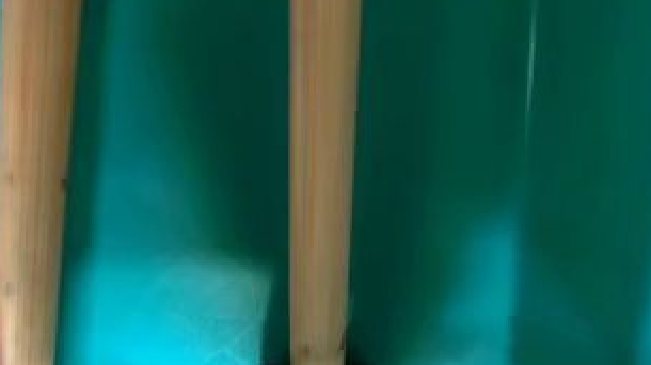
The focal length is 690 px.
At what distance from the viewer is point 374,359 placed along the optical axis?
0.300 ft

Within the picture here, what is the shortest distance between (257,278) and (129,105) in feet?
0.086

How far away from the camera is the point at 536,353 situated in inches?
3.54

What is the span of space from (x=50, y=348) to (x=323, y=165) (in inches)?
1.70

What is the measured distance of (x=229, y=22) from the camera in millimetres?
73

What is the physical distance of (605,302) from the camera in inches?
3.41

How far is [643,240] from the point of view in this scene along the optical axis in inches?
3.25

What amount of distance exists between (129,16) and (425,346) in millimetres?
54

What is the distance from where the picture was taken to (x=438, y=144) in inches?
3.09

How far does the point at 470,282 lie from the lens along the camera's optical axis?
3.38 inches

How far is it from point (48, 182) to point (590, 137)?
6.1 cm

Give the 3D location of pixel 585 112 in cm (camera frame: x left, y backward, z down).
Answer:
(-2.8, -7.6, -0.8)

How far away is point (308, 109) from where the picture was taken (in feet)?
0.245

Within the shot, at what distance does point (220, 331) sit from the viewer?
90 millimetres

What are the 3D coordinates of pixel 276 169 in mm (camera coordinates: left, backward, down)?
(6, -80, -2)

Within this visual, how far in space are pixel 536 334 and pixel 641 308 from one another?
0.043 feet

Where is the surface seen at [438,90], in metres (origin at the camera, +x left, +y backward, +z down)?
(-0.012, -0.076, -0.010)
